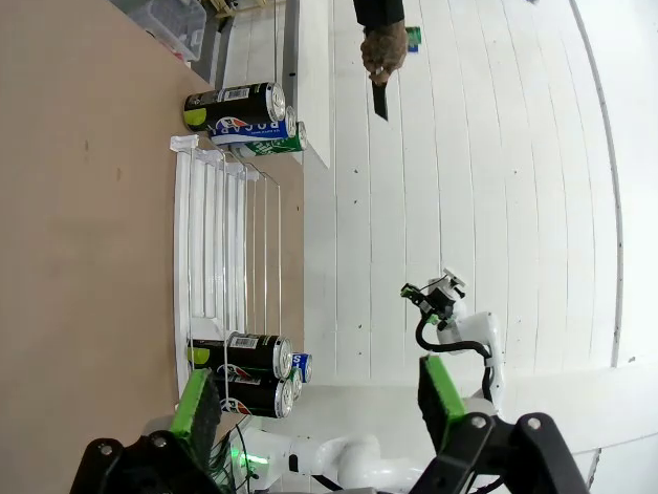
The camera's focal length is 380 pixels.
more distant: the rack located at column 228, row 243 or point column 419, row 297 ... Point column 419, row 297.
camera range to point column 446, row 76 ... 2.09 meters.
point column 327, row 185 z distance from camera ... 2.20 meters.
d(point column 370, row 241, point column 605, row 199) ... 1.53 meters.
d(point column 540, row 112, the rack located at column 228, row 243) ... 2.17 meters.
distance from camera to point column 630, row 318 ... 1.81 meters.
